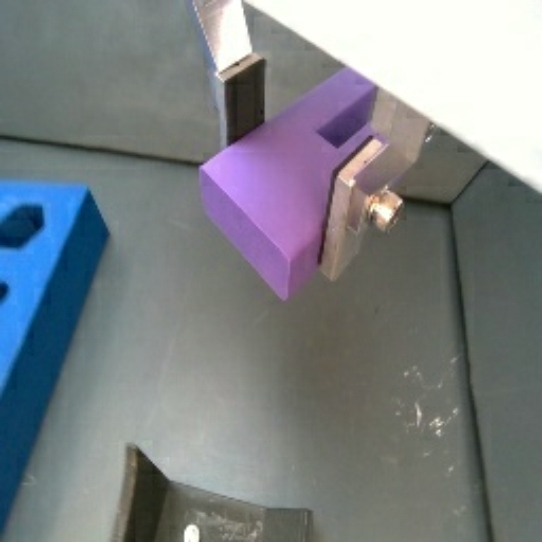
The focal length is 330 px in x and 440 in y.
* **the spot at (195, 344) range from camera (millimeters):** 290
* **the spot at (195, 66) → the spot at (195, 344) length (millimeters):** 234
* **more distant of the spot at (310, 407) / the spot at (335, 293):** spot at (335, 293)
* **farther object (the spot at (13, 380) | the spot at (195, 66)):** spot at (195, 66)
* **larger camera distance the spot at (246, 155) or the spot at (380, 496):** spot at (380, 496)
